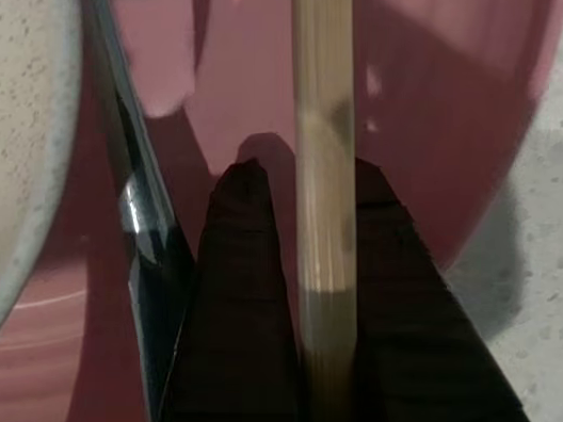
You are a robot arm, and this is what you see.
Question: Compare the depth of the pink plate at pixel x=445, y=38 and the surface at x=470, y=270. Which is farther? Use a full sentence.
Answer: Of the pink plate at pixel x=445, y=38 and the surface at x=470, y=270, the more remote from the camera is the surface at x=470, y=270.

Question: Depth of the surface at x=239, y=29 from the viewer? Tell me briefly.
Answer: The depth of the surface at x=239, y=29 is 12.6 centimetres.

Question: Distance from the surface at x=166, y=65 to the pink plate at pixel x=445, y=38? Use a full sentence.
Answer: The real-world distance between the pink plate at pixel x=445, y=38 and the surface at x=166, y=65 is approximately 5.1 centimetres.

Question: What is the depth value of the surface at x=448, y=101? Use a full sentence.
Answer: The surface at x=448, y=101 appears at a camera distance of 13.1 centimetres.

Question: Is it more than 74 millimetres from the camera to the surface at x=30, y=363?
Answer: Yes.

